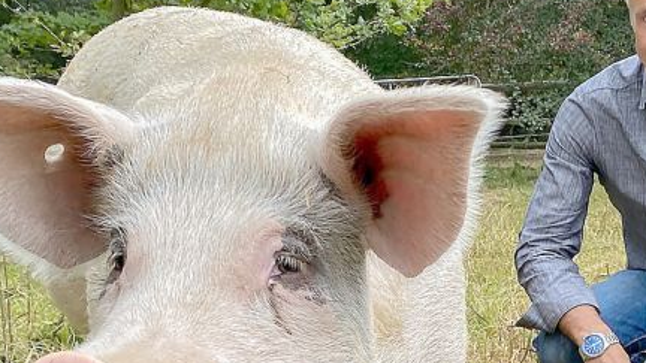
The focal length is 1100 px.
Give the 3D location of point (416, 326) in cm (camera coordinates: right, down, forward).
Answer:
(19, 30, 225)

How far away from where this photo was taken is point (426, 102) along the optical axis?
1.78 metres

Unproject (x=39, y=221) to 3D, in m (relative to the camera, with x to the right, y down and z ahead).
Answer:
(-0.56, 0.08, 2.19)

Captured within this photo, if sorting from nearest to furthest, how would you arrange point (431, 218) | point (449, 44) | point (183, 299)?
point (183, 299) < point (431, 218) < point (449, 44)

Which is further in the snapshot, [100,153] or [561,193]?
[561,193]

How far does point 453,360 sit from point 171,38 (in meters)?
1.46

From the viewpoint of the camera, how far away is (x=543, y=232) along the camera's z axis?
10.4 feet

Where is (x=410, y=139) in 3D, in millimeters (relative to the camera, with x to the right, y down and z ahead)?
(151, -71, 1904)

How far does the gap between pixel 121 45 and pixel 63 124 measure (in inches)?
63.6

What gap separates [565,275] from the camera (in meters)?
3.07

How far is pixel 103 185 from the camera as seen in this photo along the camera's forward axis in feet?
6.88

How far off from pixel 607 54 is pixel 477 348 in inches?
301

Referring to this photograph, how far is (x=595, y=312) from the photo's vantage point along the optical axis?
2969mm

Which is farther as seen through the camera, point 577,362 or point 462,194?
point 577,362

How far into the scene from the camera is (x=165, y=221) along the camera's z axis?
181 centimetres

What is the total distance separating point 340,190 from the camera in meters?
1.95

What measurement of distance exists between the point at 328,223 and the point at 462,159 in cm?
26

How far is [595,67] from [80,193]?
9.71m

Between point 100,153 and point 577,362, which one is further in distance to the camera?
point 577,362

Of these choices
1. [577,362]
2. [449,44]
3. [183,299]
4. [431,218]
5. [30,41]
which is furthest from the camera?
[449,44]

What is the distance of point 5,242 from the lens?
7.06ft

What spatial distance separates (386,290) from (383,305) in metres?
0.05

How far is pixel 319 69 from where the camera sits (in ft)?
8.78
